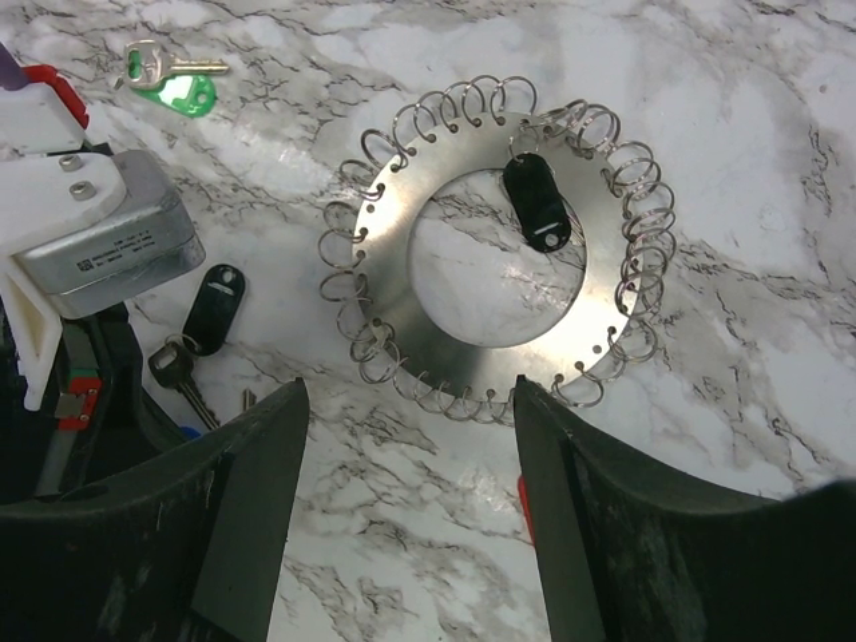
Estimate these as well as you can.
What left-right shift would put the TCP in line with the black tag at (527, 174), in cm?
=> Right 5.3 cm
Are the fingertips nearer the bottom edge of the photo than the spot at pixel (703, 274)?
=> Yes
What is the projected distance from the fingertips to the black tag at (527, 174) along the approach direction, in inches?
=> 5.3 in
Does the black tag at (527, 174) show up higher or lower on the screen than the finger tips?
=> Higher
